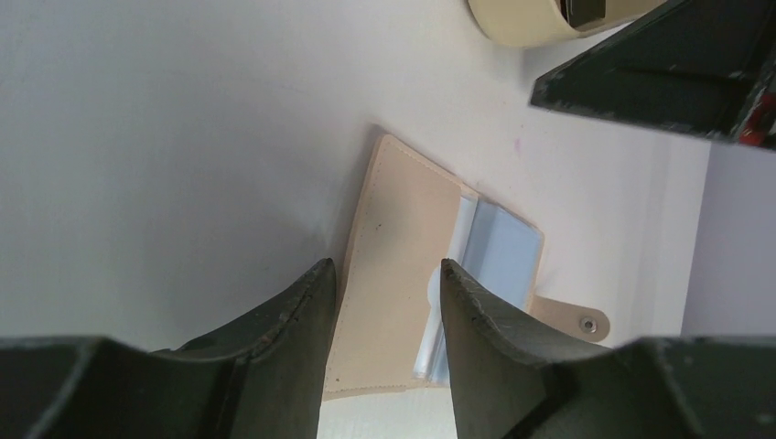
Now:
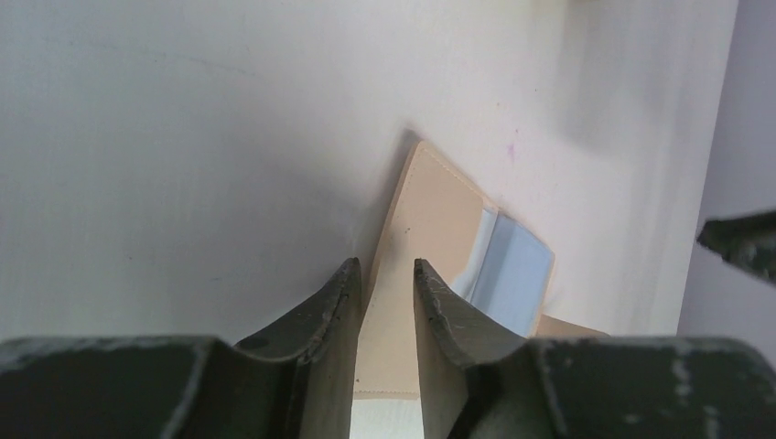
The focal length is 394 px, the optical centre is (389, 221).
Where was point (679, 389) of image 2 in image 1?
on the gripper
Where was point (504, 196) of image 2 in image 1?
[485, 182]
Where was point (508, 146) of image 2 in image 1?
[486, 135]
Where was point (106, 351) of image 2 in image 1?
on the gripper
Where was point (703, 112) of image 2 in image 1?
hidden
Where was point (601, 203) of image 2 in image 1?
[590, 185]
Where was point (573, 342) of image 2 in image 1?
on the gripper
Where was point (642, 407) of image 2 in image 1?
on the gripper
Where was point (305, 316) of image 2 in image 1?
on the gripper
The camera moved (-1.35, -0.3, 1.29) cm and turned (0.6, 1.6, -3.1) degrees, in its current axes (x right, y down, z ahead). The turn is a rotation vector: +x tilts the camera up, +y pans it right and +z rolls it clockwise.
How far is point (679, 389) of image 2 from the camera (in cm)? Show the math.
Match in image 1: it moves with the camera, so can't triangulate
Estimated depth: about 3.1 cm
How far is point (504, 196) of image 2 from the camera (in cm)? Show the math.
Match in image 1: (485, 182)
Lens distortion: small
With the camera's turn undone = (485, 182) rotated by (-0.6, -1.6, 3.1) degrees = (475, 191)
Disparity in x = 475 - 504 = -29 px
Pixels from centre = 475 - 389 = 86 px
Depth = (focal length * move right - pixels from centre * move ahead) / disparity = (394 * (-1.35) - 86 * 1.29) / (-29) = (-531.9 - 110.94) / (-29) = -642.84 / (-29) = 22.2 cm
